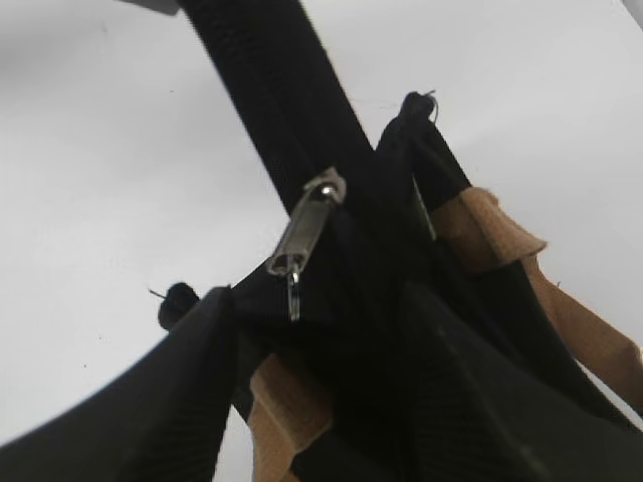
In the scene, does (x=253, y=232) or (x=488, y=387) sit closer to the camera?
(x=488, y=387)

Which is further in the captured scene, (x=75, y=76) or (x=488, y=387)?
(x=75, y=76)

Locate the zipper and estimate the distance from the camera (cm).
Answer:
[270,90], 9.9 cm

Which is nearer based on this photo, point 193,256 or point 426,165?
point 426,165

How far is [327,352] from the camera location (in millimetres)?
135

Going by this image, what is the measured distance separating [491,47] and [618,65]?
9.1cm

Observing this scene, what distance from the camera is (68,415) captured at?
0.07 meters

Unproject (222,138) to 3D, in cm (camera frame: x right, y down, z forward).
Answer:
(-7.0, -5.9, 34.2)

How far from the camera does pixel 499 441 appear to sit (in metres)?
0.06

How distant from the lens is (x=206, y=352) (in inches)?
3.56

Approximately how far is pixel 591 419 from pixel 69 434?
7.0cm

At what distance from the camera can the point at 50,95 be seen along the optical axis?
34.7 centimetres

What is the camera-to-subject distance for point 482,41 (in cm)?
35.9

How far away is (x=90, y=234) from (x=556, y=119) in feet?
1.07

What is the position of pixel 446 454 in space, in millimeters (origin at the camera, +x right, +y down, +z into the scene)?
(21, 40, 86)

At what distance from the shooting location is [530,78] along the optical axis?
0.35 m

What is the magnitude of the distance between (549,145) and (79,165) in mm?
322

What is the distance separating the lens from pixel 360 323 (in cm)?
12.9
